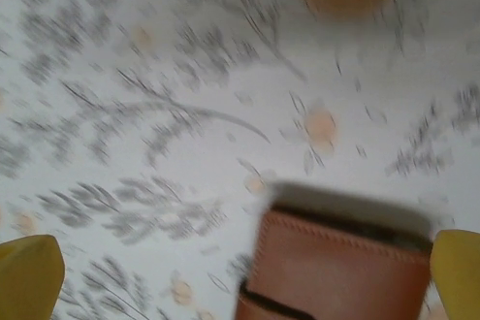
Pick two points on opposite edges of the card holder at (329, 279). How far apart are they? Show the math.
True span ≈ 7.3 cm
Edge pixels: (250, 271), (422, 302)
Span in the image = √((422 - 250)² + (302 - 271)²) = 175 px
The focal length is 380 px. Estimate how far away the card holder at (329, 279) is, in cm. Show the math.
Depth = focal length × true span / span in the image = 380 × 7.3 / 175 = 15.9 cm
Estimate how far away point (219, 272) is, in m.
0.194
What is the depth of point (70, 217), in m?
0.209
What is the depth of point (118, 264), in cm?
20.7
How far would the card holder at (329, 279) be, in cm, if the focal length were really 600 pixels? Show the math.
Depth = focal length × true span / span in the image = 600 × 7.3 / 175 = 25.0 cm
